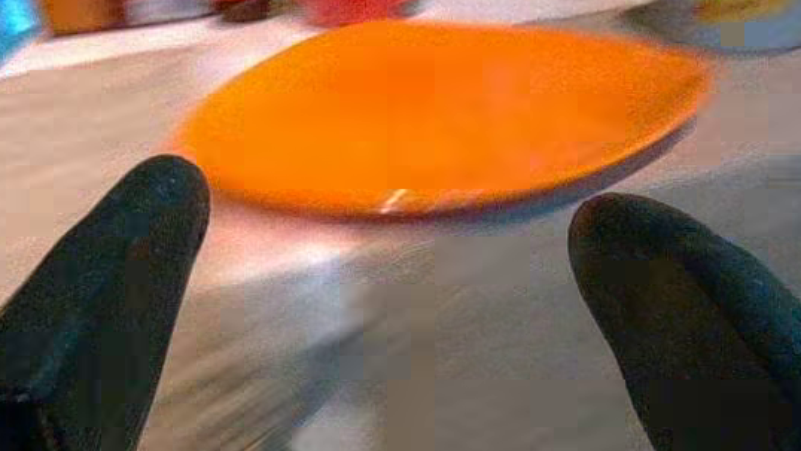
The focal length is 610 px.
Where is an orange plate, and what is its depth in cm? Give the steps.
Location: (404, 142)
Opposite edges: (195, 112), (675, 126)
Apparent span = √((675 − 195)² + (126 − 112)²) = 480 px
Actual span ≈ 20.1 cm
Depth = focal length × actual span ÷ apparent span = 610 × 20.1 ÷ 480 = 25.5 cm
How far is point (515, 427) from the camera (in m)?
0.268
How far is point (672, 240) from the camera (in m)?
0.078
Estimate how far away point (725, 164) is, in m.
0.219
